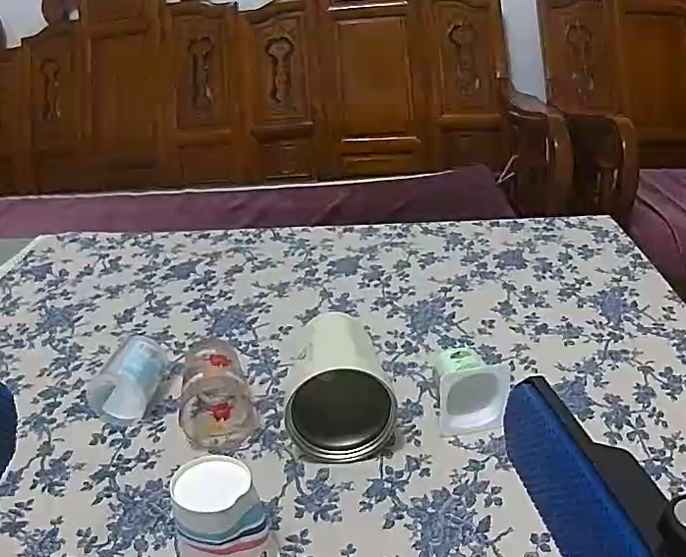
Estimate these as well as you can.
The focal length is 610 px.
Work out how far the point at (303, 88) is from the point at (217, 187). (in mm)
353 millimeters
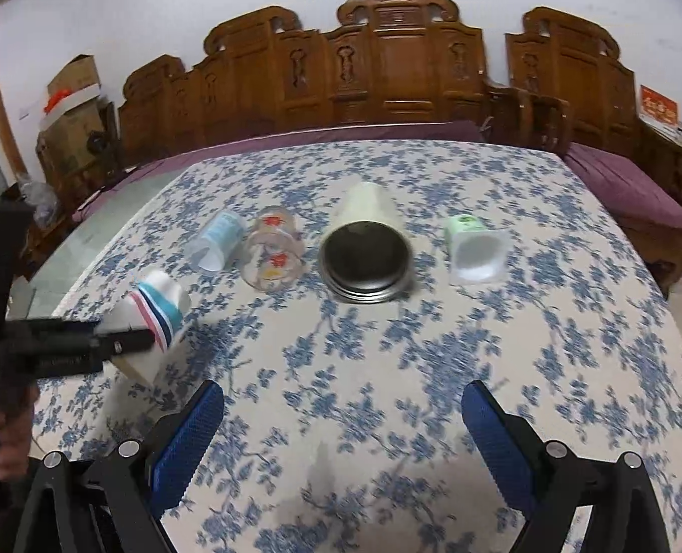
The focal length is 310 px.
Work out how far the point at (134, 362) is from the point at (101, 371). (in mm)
56 millimeters
